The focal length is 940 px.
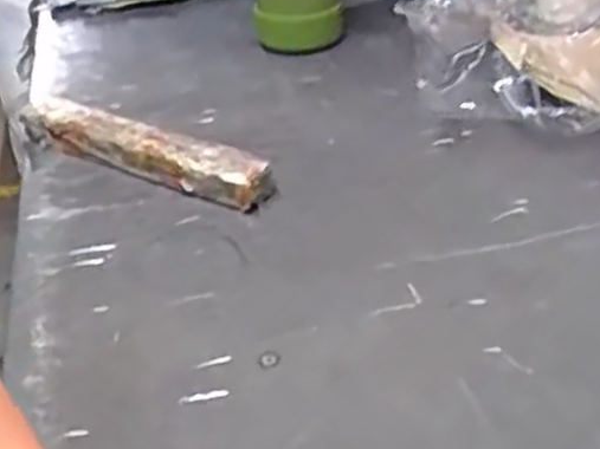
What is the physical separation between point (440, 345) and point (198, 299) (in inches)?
6.61

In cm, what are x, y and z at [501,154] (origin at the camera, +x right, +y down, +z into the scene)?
(16.6, -5.8, 78.2)

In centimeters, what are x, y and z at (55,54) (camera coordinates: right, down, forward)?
(-28.3, -19.6, 108.5)

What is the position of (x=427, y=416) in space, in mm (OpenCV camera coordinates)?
(71, 107, 525)

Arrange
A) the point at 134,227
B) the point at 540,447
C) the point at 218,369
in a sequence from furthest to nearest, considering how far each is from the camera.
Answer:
1. the point at 134,227
2. the point at 218,369
3. the point at 540,447

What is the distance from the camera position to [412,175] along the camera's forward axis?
0.827 metres

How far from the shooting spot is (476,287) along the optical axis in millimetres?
615

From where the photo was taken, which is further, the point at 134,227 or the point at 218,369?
the point at 134,227

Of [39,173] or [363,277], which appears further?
[39,173]

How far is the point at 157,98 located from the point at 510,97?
0.376 m

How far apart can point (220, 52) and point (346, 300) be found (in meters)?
0.507

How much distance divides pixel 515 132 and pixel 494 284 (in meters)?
0.217

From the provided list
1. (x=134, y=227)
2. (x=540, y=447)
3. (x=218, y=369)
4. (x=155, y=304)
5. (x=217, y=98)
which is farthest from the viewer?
(x=217, y=98)

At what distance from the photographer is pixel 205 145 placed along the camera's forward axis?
2.500 feet

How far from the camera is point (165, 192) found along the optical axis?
0.770 m

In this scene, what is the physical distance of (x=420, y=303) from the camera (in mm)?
617

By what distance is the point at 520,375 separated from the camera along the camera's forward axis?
0.551 meters

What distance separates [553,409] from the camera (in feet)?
1.722

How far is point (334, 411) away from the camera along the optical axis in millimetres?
534

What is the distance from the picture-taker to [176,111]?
3.110 feet

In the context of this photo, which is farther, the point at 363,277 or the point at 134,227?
the point at 134,227

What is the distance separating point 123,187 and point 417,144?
25.8 cm

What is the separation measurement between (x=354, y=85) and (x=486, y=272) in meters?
0.337
